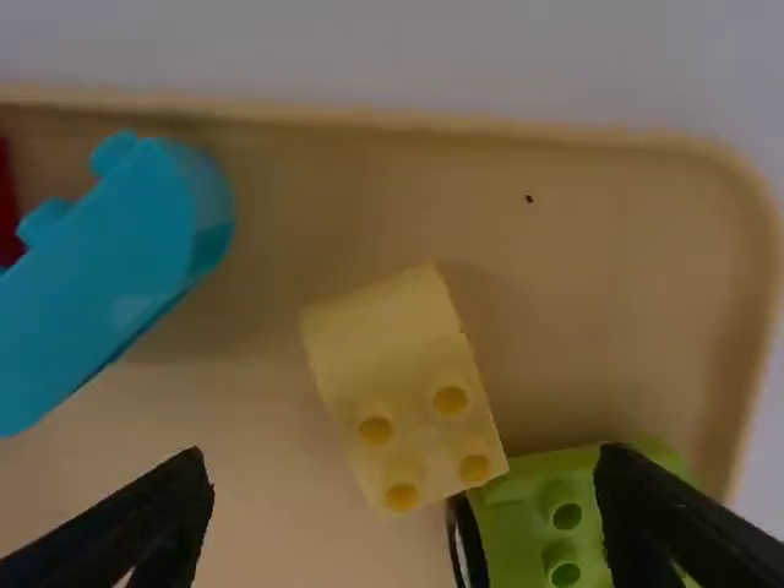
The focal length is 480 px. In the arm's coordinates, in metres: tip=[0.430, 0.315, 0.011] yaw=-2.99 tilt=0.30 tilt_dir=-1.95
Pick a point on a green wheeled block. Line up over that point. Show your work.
Green wheeled block: pixel (557, 521)
Going straight down, the gripper lands at: (398, 450)
Gap right in the picture ≈ 0.038 m
Gap up in the picture ≈ -0.022 m
Picture right, in the arm's axes = (cos(yaw), sin(yaw)) = (cos(-2.99), sin(-2.99)) = (-0.989, -0.151)
Picture up, in the arm's axes = (-sin(yaw), cos(yaw)) = (0.151, -0.989)
Move = gap right · picture right + gap up · picture up = 0.038 · (-0.989, -0.151) + (-0.022) · (0.151, -0.989) = (-0.041, 0.016) m
New position = tip + move = (0.430, 0.315) + (-0.041, 0.016) = (0.389, 0.331) m
Length of the move = √((-0.041)² + 0.016²) = 0.044 m
Lined up before the move (within 0.02 m)? 0.044 ≥ 0.02, so no
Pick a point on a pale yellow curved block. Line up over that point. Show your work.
Pale yellow curved block: pixel (410, 392)
Going straight down, the gripper lands at: (398, 450)
Gap right in the picture ≈ 0.003 m
Gap up in the picture ≈ 0.014 m
Picture right, in the arm's axes = (cos(yaw), sin(yaw)) = (cos(-2.99), sin(-2.99)) = (-0.989, -0.151)
Picture up, in the arm's axes = (-sin(yaw), cos(yaw)) = (0.151, -0.989)
Move = gap right · picture right + gap up · picture up = 0.003 · (-0.989, -0.151) + 0.014 · (0.151, -0.989) = (-0.001, -0.014) m
New position = tip + move = (0.430, 0.315) + (-0.001, -0.014) = (0.429, 0.301) m
Length of the move = √((-0.001)² + (-0.014)²) = 0.014 m
Lined up before the move (within 0.02 m)? 0.014 < 0.02, so yes
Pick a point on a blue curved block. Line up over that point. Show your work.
Blue curved block: pixel (112, 271)
Going straight down, the gripper lands at: (398, 450)
Gap right in the picture ≈ -0.048 m
Gap up in the picture ≈ 0.043 m
Picture right, in the arm's axes = (cos(yaw), sin(yaw)) = (cos(-2.99), sin(-2.99)) = (-0.989, -0.151)
Picture up, in the arm's axes = (-sin(yaw), cos(yaw)) = (0.151, -0.989)
Move = gap right · picture right + gap up · picture up = -0.048 · (-0.989, -0.151) + 0.043 · (0.151, -0.989) = (0.054, -0.035) m
New position = tip + move = (0.430, 0.315) + (0.054, -0.035) = (0.484, 0.280) m
Length of the move = √(0.054² + (-0.035)²) = 0.064 m
Lined up before the move (within 0.02 m)? 0.064 ≥ 0.02, so no
